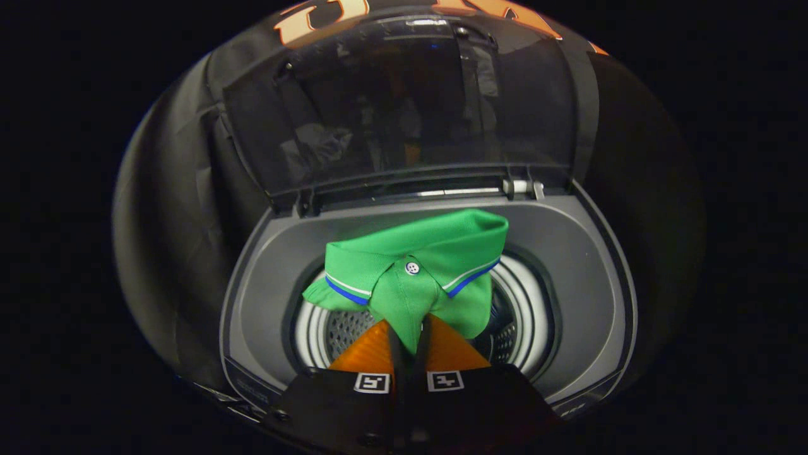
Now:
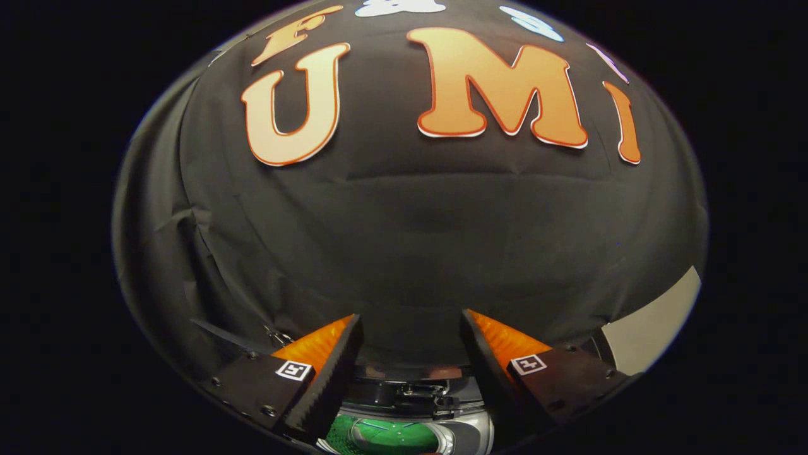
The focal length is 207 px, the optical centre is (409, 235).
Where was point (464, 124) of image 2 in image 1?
out of view
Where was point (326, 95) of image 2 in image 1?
out of view
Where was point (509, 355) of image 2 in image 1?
on the gripper
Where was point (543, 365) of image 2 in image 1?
on the gripper
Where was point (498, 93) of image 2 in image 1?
out of view
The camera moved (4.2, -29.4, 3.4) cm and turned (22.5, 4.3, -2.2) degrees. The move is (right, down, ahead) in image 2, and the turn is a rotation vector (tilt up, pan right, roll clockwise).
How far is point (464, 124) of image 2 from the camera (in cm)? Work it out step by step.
In image 1: out of view, so can't triangulate
Depth ≈ 31.2 cm
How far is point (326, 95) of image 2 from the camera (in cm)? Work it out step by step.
In image 1: out of view, so can't triangulate
Depth ≈ 30.2 cm
